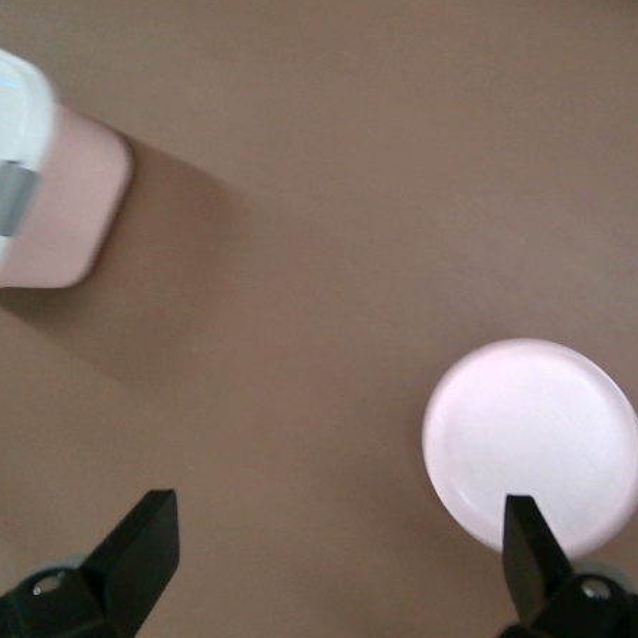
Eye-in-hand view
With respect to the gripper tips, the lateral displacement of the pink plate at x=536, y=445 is 15 cm right.
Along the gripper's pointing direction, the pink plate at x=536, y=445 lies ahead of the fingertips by 32 cm.
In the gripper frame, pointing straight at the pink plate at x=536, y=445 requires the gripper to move down.
